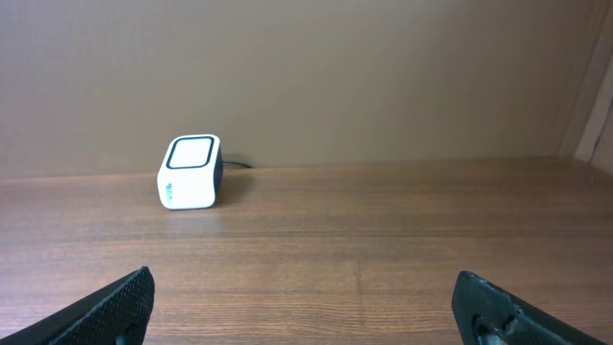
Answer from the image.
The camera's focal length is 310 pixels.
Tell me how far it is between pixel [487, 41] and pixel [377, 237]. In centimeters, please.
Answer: Approx. 40.2 centimeters.
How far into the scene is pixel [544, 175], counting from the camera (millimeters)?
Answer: Approx. 546 millimeters.
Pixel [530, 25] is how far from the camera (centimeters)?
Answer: Approx. 52.5 centimeters.
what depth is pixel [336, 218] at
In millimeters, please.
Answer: Approx. 460 millimeters.
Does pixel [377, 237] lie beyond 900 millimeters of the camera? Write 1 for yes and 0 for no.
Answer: 0
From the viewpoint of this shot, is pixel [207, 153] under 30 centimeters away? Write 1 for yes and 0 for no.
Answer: 0
